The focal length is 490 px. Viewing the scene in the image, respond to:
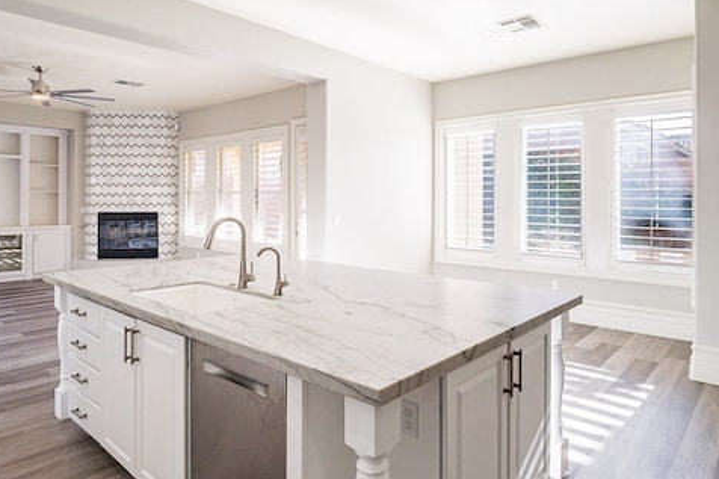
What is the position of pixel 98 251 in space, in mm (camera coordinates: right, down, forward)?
(-4150, 185, 7988)

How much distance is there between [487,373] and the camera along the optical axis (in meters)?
1.59

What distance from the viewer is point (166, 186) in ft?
27.2

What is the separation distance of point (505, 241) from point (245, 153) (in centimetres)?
386

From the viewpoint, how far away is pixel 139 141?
26.5 feet

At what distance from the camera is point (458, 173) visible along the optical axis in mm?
6024

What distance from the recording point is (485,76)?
18.3 ft

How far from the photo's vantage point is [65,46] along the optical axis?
4.67 metres

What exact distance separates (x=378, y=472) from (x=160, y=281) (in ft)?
5.65

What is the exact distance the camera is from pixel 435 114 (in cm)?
608

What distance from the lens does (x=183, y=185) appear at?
826 centimetres

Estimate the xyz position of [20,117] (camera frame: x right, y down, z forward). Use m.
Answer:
(-5.23, -1.90, 7.70)

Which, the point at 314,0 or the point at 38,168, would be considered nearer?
the point at 314,0

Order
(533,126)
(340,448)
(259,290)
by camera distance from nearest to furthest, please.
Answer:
(340,448) < (259,290) < (533,126)

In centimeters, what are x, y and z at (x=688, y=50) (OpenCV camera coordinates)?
(297, -170, 421)

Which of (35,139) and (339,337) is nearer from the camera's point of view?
(339,337)

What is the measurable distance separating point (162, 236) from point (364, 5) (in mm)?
5916

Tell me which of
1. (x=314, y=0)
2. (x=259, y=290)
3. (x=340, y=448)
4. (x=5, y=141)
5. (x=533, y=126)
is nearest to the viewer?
(x=340, y=448)

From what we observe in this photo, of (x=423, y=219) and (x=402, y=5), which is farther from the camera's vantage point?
(x=423, y=219)

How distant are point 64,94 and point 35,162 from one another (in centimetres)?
301

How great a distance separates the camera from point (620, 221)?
15.5 feet

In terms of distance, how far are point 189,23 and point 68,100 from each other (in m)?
3.85

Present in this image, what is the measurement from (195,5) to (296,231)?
3.25 meters
